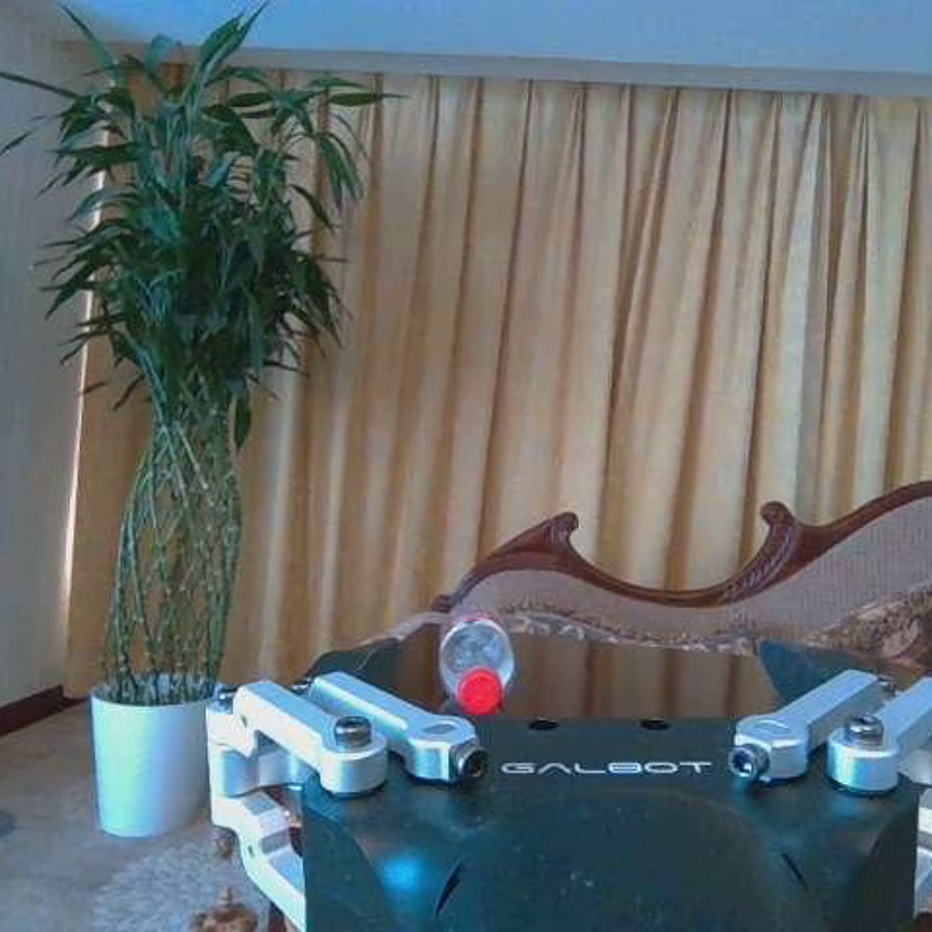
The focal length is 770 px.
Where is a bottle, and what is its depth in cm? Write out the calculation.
Pixel: (478, 663)
Edge pixels: (439, 666), (515, 666)
Size in the image = 515 − 439 = 76 px
Real size ≈ 6.1 cm
Depth = focal length × real size / size in the image = 770 × 6.1 / 76 = 61.8 cm
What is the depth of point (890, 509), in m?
2.022
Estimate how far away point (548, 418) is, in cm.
261.8
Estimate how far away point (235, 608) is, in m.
2.625
